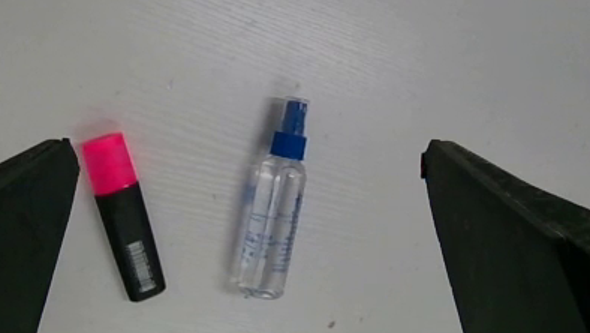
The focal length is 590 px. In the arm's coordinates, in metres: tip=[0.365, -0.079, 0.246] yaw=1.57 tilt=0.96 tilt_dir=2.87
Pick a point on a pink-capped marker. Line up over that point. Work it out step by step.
Pink-capped marker: at (120, 200)
Going straight down, the gripper lands at: (129, 123)
Gap right in the picture ≈ -0.008 m
Gap up in the picture ≈ -0.046 m
Picture right, in the arm's axes = (cos(yaw), sin(yaw)) = (cos(1.57), sin(1.57)) = (0.001, 1.000)
Picture up, in the arm's axes = (-sin(yaw), cos(yaw)) = (-1.000, 0.001)
Move = gap right * picture right + gap up * picture up = -0.008 * (0.001, 1.000) + (-0.046) * (-1.000, 0.001) = (0.046, -0.008) m
New position = tip + move = (0.365, -0.079) + (0.046, -0.008) = (0.411, -0.087) m
Distance to move = sqrt(0.046^2 + (-0.008)^2) = 0.047 m
Lined up already (within 0.02 m)? 0.047 >= 0.02, so no
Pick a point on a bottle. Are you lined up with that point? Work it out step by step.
Bottle: at (273, 198)
Going straight down, the gripper lands at: (129, 123)
Gap right in the picture ≈ 0.090 m
Gap up in the picture ≈ -0.051 m
Picture right, in the arm's axes = (cos(yaw), sin(yaw)) = (cos(1.57), sin(1.57)) = (0.001, 1.000)
Picture up, in the arm's axes = (-sin(yaw), cos(yaw)) = (-1.000, 0.001)
Move = gap right * picture right + gap up * picture up = 0.090 * (0.001, 1.000) + (-0.051) * (-1.000, 0.001) = (0.051, 0.090) m
New position = tip + move = (0.365, -0.079) + (0.051, 0.090) = (0.416, 0.011) m
Distance to move = sqrt(0.051^2 + 0.090^2) = 0.103 m
Lined up (within 0.02 m)? 0.103 >= 0.02, so no
